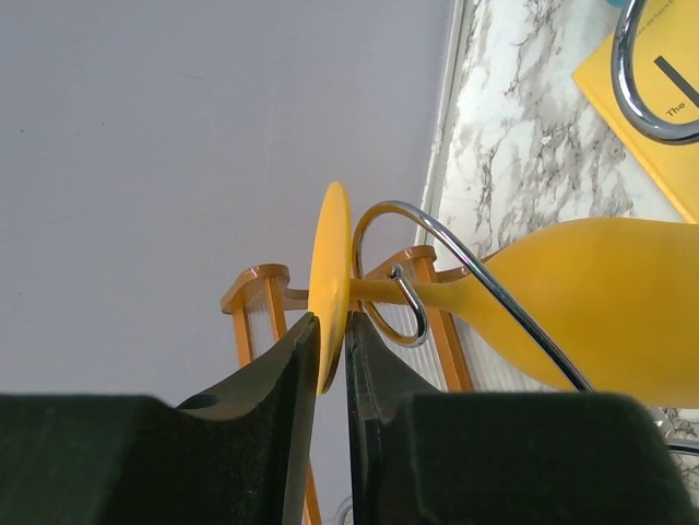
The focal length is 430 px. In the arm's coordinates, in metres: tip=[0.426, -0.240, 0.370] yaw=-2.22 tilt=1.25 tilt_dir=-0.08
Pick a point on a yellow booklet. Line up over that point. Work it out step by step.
Yellow booklet: at (666, 54)
Going straight down, the gripper lands: right of the image
Error right in the image ≈ -0.018 m
Error up in the image ≈ 0.204 m
Image right, in the arm's axes = (cos(yaw), sin(yaw)) = (cos(-2.22), sin(-2.22)) = (-0.605, -0.797)
Image up, in the arm's axes = (-sin(yaw), cos(yaw)) = (0.797, -0.605)
Move = error right × image right + error up × image up = -0.018 × (-0.605, -0.797) + 0.204 × (0.797, -0.605) = (0.173, -0.109) m
New position = tip + move = (0.426, -0.240) + (0.173, -0.109) = (0.599, -0.349) m
Distance to move = √(0.173² + (-0.109)²) = 0.204 m
Lined up before the move (within 0.02 m)? 0.204 ≥ 0.02, so no
